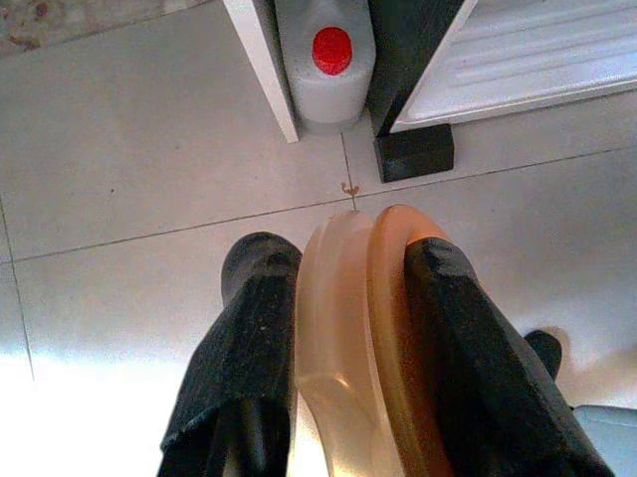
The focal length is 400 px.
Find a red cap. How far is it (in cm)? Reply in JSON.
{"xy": [332, 44], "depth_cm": 42.7}
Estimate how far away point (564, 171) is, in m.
0.62
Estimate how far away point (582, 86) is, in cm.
50.4
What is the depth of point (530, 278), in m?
0.63
